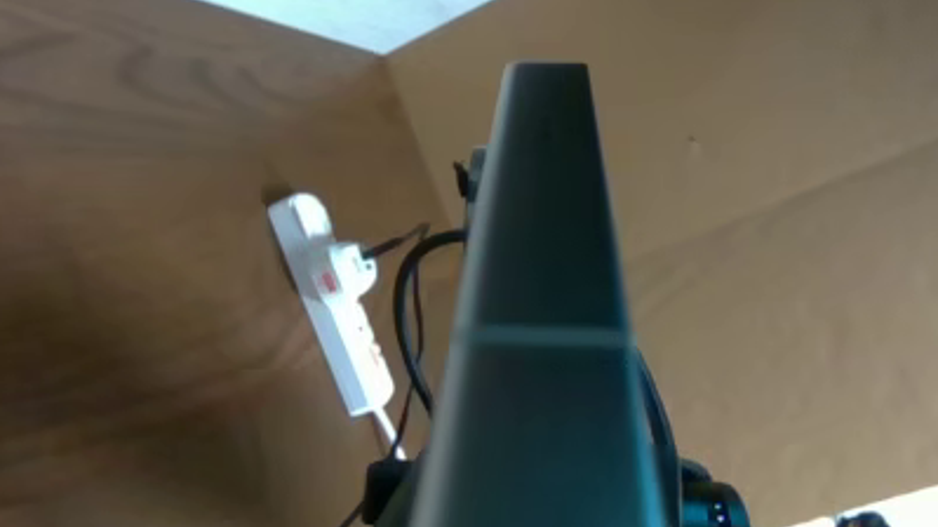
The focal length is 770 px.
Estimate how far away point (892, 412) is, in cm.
94.9
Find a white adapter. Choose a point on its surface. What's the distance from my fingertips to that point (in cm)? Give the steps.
Where the fingertips would meet: at (522, 461), depth ≈ 9.5 cm
White adapter: at (332, 274), depth ≈ 66.6 cm
Forward = object depth - fingertip depth = 66.6 - 9.5 = 57.1 cm
Right of the fingertips ≈ -17.2 cm
Down from the fingertips ≈ 3.9 cm
Total distance = sqrt(forward^2 + right^2 + down^2) = sqrt(57.1^2 + (-17.2)^2 + 3.9^2) = 59.8 cm
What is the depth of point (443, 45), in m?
1.110
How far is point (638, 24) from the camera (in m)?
1.028
